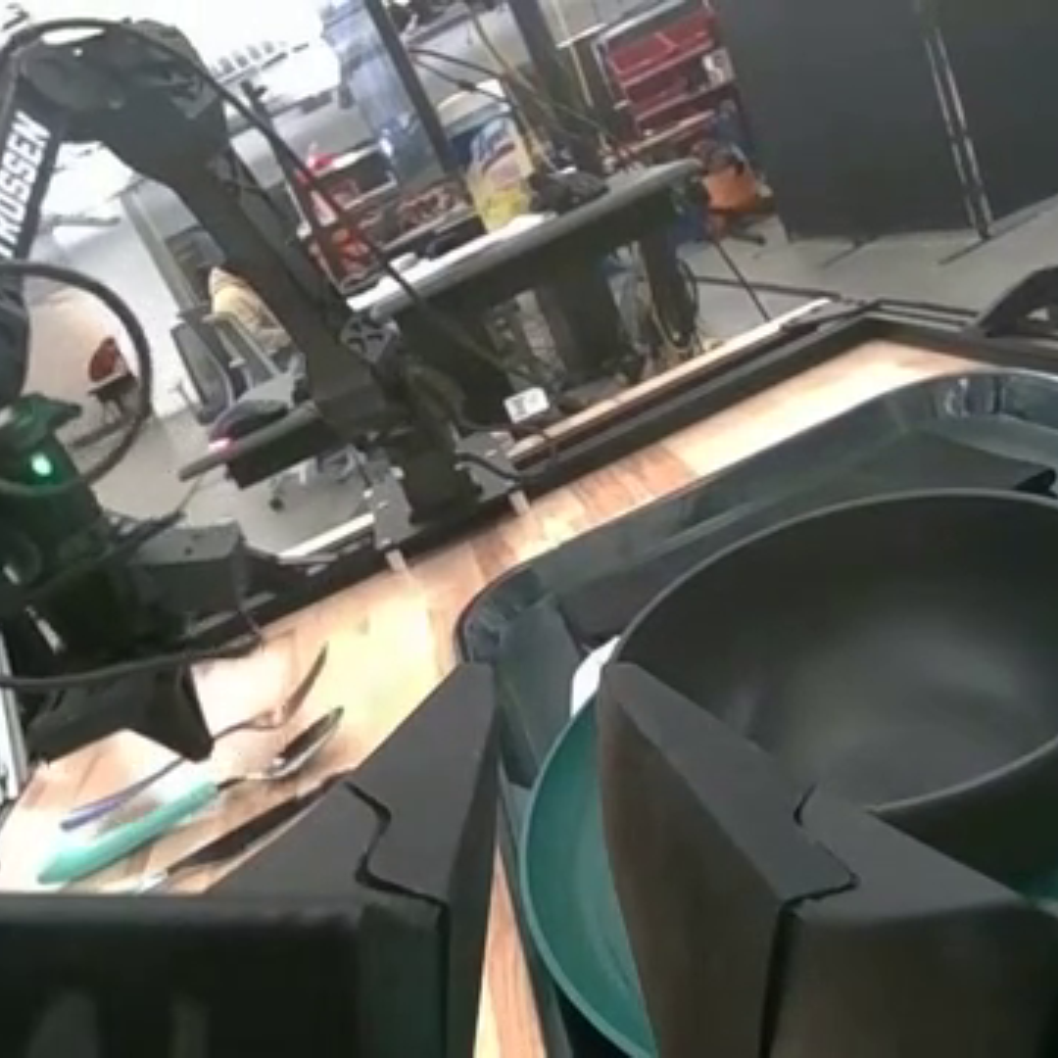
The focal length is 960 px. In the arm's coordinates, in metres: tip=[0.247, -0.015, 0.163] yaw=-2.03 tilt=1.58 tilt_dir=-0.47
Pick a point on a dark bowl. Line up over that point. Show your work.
Dark bowl: pixel (915, 636)
Going straight down, the gripper lands: below the picture
Offset right in the picture ≈ 0.102 m
Offset up in the picture ≈ 0.195 m
Picture right, in the arm's axes = (cos(yaw), sin(yaw)) = (cos(-2.03), sin(-2.03)) = (-0.443, -0.896)
Picture up, in the arm's axes = (-sin(yaw), cos(yaw)) = (0.896, -0.443)
Move = offset right × picture right + offset up × picture up = 0.102 × (-0.443, -0.896) + 0.195 × (0.896, -0.443) = (0.130, -0.178) m
Target = tip + move = (0.247, -0.015) + (0.130, -0.178) = (0.377, -0.193) m
Distance to move = √(0.130² + (-0.178)²) = 0.220 m
Lined up to begin with (within 0.02 m)? 0.220 ≥ 0.02, so no
